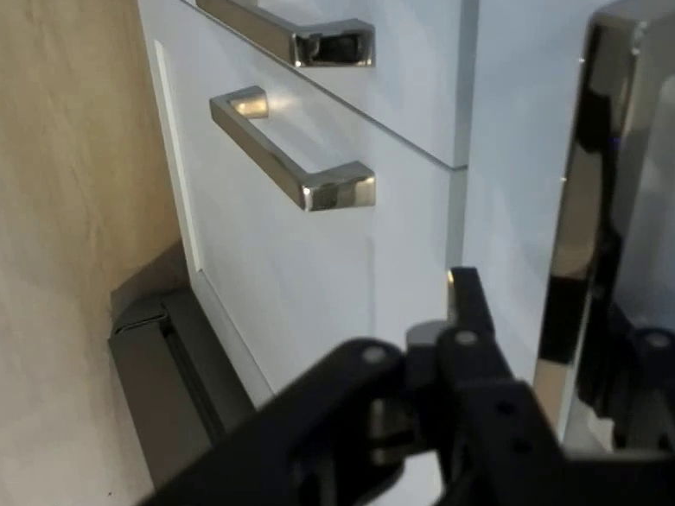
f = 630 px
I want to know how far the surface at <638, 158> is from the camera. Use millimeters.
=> 111 mm
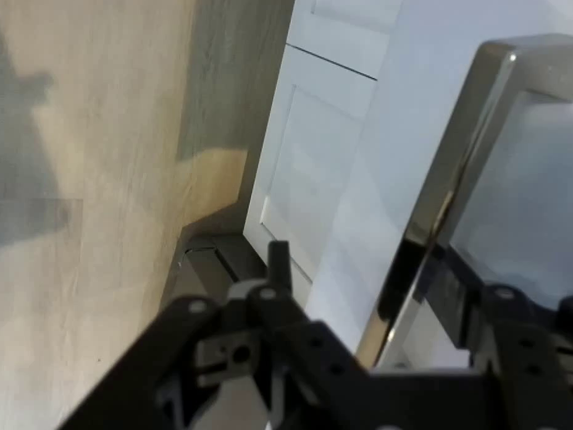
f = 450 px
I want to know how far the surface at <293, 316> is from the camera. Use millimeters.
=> 112 mm
